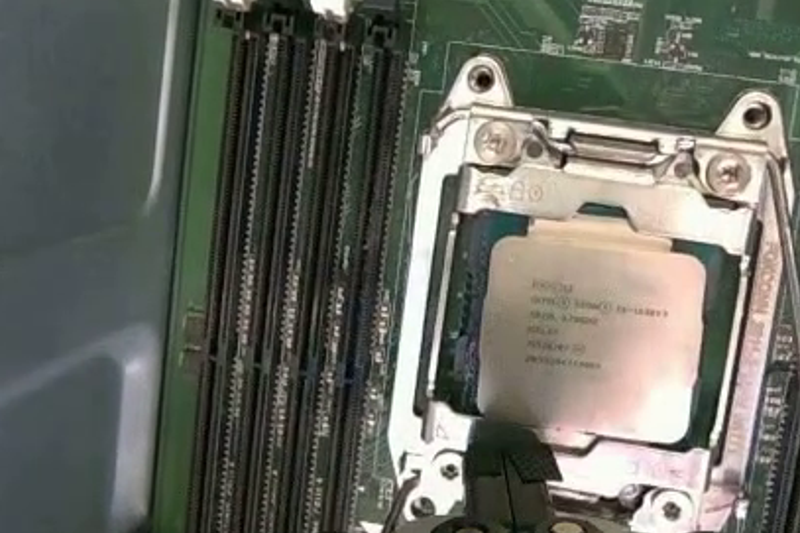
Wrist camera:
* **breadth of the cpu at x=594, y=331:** 4 centimeters
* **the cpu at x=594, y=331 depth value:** 16 centimeters
